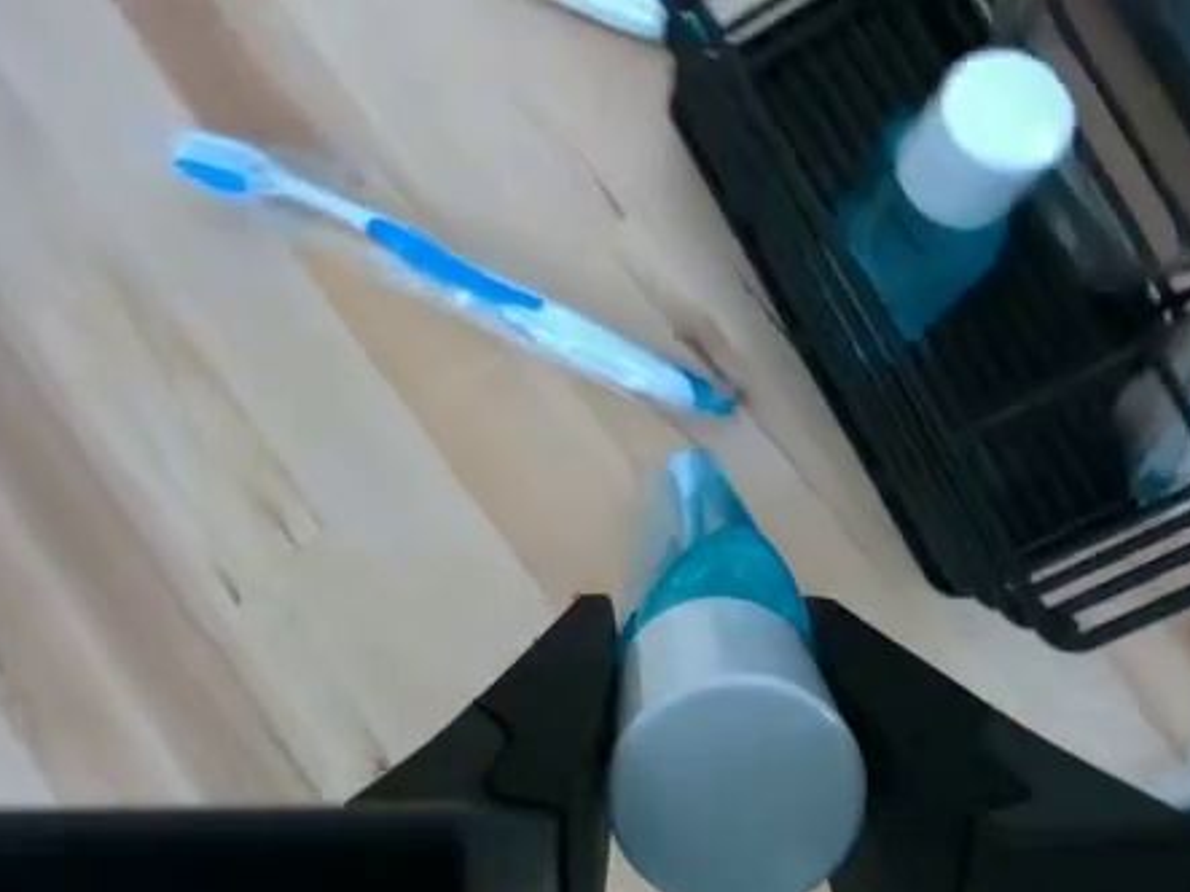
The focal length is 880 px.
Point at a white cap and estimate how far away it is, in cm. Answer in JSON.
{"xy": [995, 127], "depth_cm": 14.0}
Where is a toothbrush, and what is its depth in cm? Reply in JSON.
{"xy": [237, 173], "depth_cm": 25.5}
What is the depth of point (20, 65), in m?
0.28
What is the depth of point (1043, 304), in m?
0.22
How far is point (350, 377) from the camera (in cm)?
26.6
